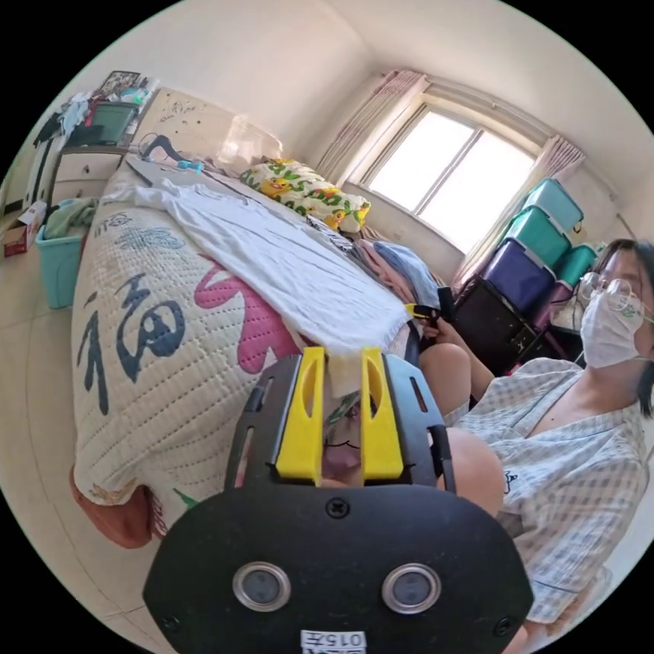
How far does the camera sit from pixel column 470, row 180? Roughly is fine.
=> 1.7 m
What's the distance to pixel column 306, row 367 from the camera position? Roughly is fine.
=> 0.1 m
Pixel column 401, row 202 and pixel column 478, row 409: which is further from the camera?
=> pixel column 401, row 202
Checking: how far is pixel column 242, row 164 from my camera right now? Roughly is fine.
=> 1.9 m
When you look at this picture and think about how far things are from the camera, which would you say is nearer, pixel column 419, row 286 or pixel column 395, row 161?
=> pixel column 419, row 286
